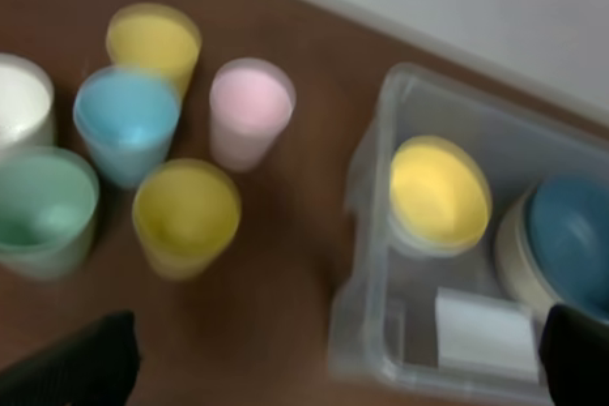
What is the fingertip distance to the yellow cup @ (187, 203)? Reply in plain English.
Answer:
Measured at the fingertips, my distance to the yellow cup @ (187, 203) is 0.294 m.
how far the yellow bowl @ (439, 195) from gripper fingers
Reply in plain English.
Answer:
The Euclidean distance from the gripper fingertips to the yellow bowl @ (439, 195) is 0.418 m.
The pink cup @ (254, 93), left of the hand or right of it? Reply in plain English.
Answer:
In this image, the pink cup @ (254, 93) sits on the gripper's left.
